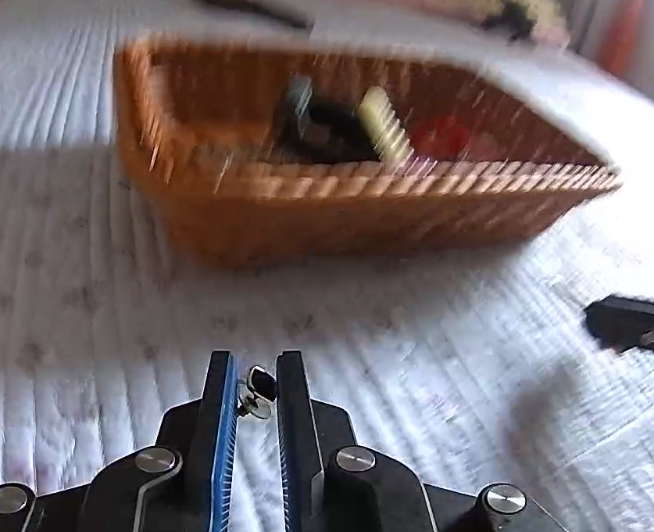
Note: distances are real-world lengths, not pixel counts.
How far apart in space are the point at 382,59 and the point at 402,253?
0.171m

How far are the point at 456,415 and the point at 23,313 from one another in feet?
0.576

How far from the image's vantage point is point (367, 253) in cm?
24.3

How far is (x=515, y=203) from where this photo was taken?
0.230 meters

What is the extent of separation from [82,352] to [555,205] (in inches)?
9.77

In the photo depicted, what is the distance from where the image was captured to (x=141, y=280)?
0.195 m

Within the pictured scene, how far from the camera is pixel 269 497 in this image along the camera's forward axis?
0.138 m

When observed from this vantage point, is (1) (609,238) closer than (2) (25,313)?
No

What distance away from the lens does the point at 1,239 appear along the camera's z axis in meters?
0.190

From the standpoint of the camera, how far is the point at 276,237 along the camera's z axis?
7.72 inches

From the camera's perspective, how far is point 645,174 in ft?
1.670

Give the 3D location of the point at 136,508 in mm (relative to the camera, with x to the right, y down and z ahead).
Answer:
(-27, 36, 61)

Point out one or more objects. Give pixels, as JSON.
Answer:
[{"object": "small metal ring", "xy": [255, 393]}]

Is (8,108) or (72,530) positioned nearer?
(72,530)

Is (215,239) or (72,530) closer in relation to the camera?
(72,530)

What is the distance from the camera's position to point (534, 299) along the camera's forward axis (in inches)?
9.82

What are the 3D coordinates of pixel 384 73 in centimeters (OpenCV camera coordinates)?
(4.6, -14.4, 34.3)

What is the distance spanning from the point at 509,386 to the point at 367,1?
3.780ft
